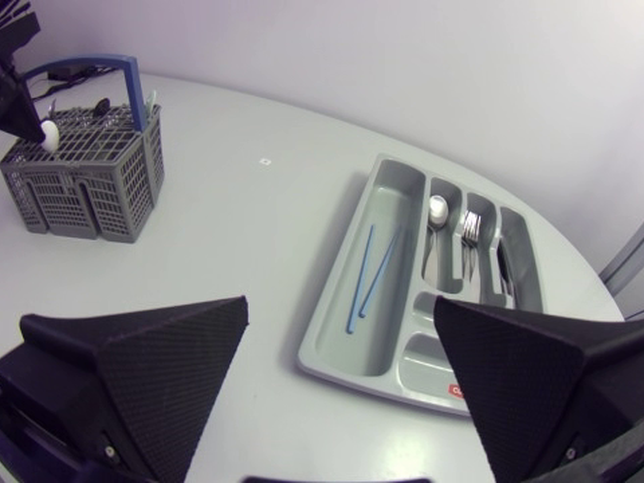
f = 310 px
Check whether the distance from the camera to the spot at (360, 424) exceeds 20 centimetres.
A. Yes
B. No
A
Check whether the distance from the camera to the spot at (395, 179) exceeds 30 centimetres.
A. Yes
B. No
A
Check whether the distance from the camera to the spot at (361, 168) exceeds 100 centimetres.
A. No
B. Yes
A
